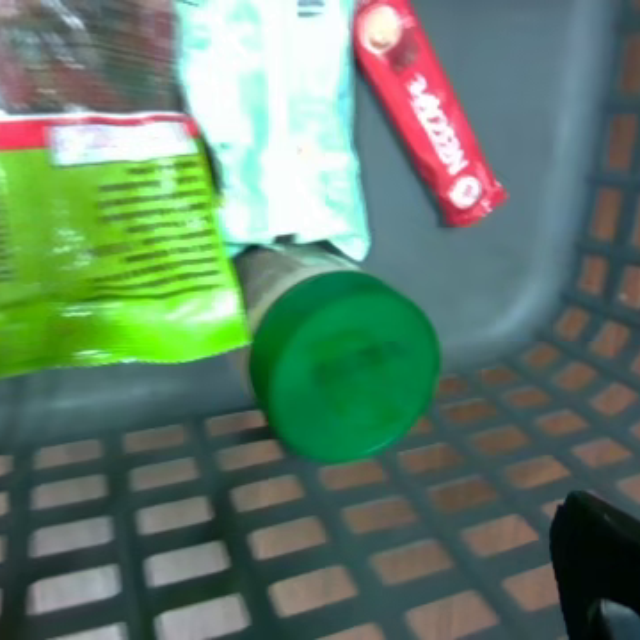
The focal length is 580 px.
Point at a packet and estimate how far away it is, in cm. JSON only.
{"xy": [397, 56], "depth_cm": 24.3}
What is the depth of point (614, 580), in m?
0.079
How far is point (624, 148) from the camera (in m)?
0.285
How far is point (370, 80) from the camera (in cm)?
24.7
